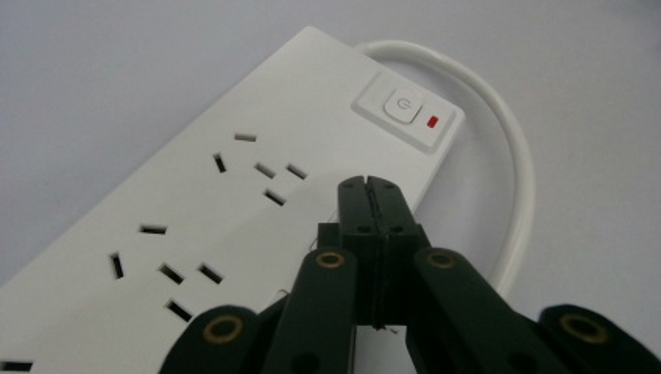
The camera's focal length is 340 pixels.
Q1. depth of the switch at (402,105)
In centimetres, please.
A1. Approx. 13.9 cm

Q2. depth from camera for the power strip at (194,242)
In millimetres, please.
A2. Approx. 104 mm

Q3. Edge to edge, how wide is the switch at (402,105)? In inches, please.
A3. Approx. 0.5 in

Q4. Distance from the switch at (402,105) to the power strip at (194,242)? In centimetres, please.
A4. Approx. 9.5 cm

